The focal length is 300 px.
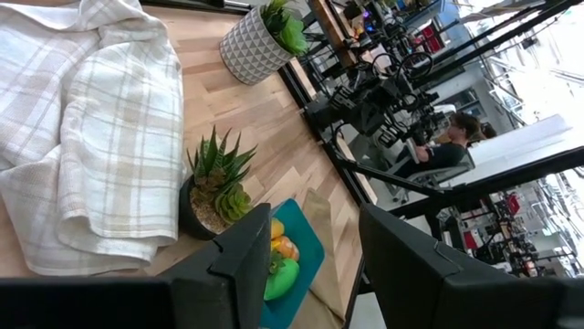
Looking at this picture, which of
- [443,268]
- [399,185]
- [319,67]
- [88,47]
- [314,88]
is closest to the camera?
[443,268]

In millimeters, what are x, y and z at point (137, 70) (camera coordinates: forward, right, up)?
(416, -222, 136)

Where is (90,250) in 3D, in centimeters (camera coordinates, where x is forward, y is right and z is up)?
(28.6, -19.8, -8.2)

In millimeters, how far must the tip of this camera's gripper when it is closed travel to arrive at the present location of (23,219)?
284

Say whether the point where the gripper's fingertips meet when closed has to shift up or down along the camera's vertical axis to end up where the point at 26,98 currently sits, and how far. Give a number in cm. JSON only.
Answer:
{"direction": "up", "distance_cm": 9.0}

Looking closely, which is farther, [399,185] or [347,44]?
[347,44]

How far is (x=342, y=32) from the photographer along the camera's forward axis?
1.78 m

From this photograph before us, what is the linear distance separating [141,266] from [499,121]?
5361 millimetres

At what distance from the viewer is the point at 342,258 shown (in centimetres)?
72.0

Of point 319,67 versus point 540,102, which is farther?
point 540,102

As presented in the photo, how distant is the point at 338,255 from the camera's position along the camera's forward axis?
712 mm

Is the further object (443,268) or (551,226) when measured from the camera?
(551,226)

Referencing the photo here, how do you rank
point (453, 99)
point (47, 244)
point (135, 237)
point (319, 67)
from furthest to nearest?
point (453, 99)
point (319, 67)
point (135, 237)
point (47, 244)

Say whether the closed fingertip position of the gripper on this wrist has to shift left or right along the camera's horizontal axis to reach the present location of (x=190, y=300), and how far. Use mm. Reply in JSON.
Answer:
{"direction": "left", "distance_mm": 24}

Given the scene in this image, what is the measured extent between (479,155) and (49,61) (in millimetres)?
5211

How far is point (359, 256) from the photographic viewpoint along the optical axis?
2.605 ft

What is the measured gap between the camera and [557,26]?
4.05 m

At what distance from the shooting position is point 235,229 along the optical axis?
8.2 centimetres

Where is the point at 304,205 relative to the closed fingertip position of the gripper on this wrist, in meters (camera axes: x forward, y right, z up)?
(0.569, 0.014, -0.068)

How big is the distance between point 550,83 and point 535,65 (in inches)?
13.17

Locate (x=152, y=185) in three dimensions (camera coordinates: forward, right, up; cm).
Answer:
(36.5, -17.5, -2.3)

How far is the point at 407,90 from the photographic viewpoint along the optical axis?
661 mm

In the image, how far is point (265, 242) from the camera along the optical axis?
87 millimetres

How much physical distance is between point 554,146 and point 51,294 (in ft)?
17.88

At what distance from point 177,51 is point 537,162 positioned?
31.98 inches

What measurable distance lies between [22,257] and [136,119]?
194 mm

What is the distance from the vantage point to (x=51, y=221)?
25.9cm
